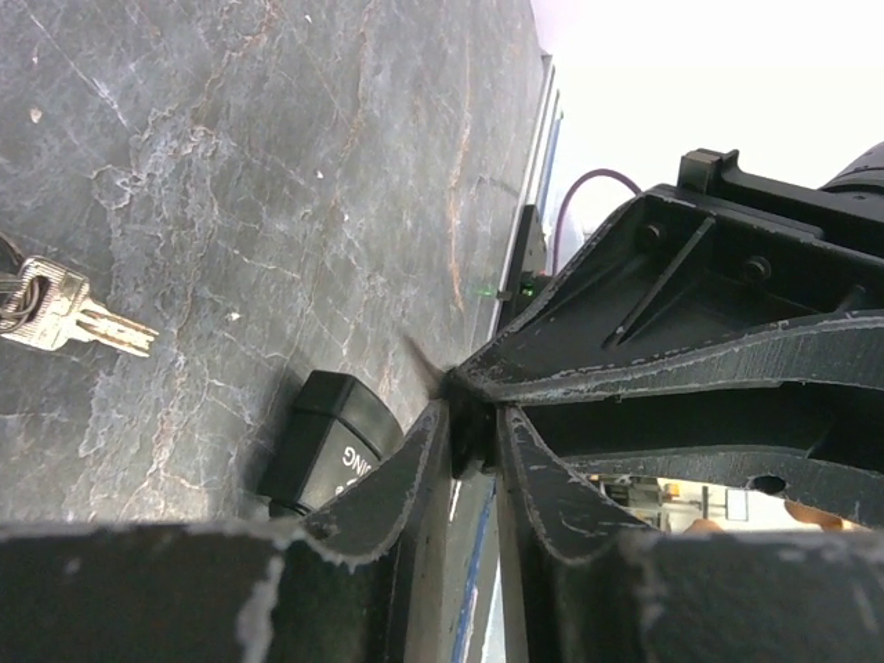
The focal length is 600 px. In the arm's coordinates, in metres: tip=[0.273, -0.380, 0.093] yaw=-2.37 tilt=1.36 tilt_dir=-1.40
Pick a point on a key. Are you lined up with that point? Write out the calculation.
Key: at (68, 316)
Where the gripper would land if lowered vertically: (471, 407)
Error right in the image ≈ -0.048 m
Error up in the image ≈ 0.022 m
Image right, in the arm's axes = (cos(yaw), sin(yaw)) = (cos(-2.37), sin(-2.37)) = (-0.717, -0.697)
Image up, in the arm's axes = (-sin(yaw), cos(yaw)) = (0.697, -0.717)
Move = error right * image right + error up * image up = -0.048 * (-0.717, -0.697) + 0.022 * (0.697, -0.717) = (0.050, 0.018) m
Goal = tip + move = (0.273, -0.380) + (0.050, 0.018) = (0.323, -0.362) m
Distance to move = sqrt(0.050^2 + 0.018^2) = 0.053 m
Lined up (within 0.02 m)? 0.053 >= 0.02, so no
